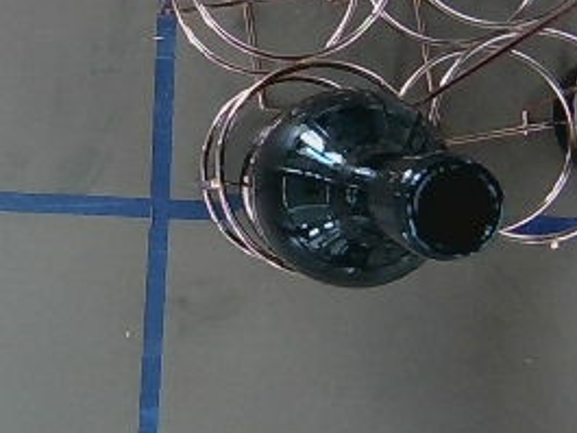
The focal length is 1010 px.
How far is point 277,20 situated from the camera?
0.514 meters

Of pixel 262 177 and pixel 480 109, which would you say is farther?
pixel 480 109

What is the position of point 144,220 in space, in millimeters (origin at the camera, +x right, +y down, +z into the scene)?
(-73, 2, 507)

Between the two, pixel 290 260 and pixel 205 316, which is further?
pixel 205 316

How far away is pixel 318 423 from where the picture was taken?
52.8 cm

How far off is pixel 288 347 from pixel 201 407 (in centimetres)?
5.4

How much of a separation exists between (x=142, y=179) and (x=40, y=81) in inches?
2.83

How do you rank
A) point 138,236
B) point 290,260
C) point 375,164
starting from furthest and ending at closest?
point 138,236, point 290,260, point 375,164

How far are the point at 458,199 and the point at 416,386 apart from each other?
283mm

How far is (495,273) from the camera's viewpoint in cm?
54.0

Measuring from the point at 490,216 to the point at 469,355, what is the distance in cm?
28.2

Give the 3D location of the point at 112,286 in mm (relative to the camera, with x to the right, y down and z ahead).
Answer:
(-89, 35, 506)

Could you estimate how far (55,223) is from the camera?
0.499 metres

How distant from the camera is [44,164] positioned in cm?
49.7

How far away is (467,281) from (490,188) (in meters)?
0.274

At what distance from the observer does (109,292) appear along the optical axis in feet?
1.660

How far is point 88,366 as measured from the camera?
1.660 ft

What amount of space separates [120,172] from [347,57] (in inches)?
5.15

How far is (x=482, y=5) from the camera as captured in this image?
0.533 m

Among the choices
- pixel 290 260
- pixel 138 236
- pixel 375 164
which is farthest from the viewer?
pixel 138 236

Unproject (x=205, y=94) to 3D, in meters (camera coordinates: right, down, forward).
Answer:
(-0.042, -0.062, 0.510)

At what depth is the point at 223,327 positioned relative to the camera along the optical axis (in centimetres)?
51.7
